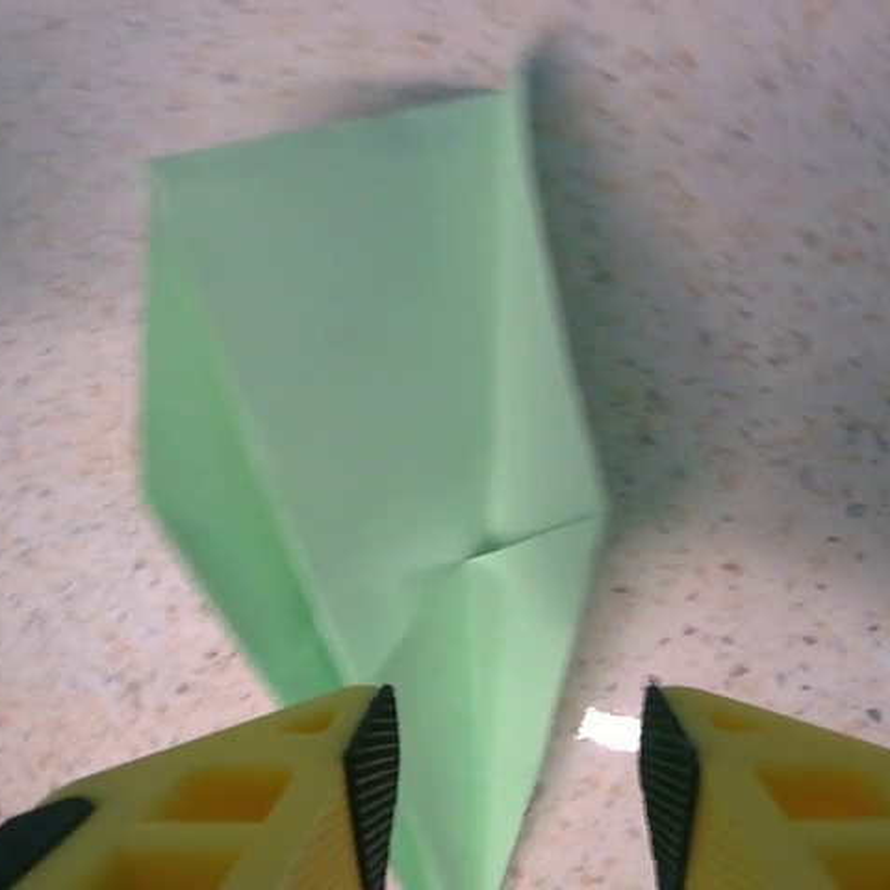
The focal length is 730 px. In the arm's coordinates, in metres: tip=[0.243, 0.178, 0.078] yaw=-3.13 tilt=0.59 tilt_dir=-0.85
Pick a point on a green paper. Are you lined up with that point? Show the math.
Green paper: pixel (462, 529)
Spot straight below the gripper: (647, 604)
Gap right in the picture: about -0.044 m
Gap up in the picture: about 0.015 m
Picture right, in the arm's axes = (cos(yaw), sin(yaw)) = (cos(-3.13), sin(-3.13)) = (-1.000, -0.012)
Picture up, in the arm's axes = (-sin(yaw), cos(yaw)) = (0.012, -1.000)
Move = gap right * picture right + gap up * picture up = -0.044 * (-1.000, -0.012) + 0.015 * (0.012, -1.000) = (0.044, -0.014) m
Goal = tip + move = (0.243, 0.178) + (0.044, -0.014) = (0.287, 0.164) m
Length of the move = sqrt(0.044^2 + (-0.014)^2) = 0.046 m
Lined up (within 0.02 m)? 0.046 >= 0.02, so no
